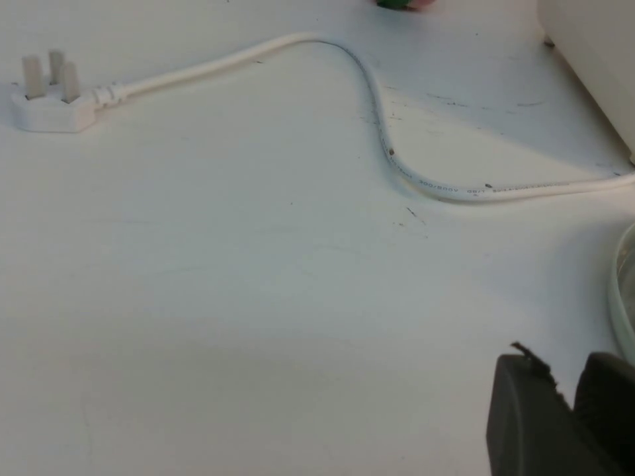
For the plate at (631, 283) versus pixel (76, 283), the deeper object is the plate at (631, 283).
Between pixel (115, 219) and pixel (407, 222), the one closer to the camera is pixel (115, 219).
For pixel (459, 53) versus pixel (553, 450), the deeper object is pixel (459, 53).
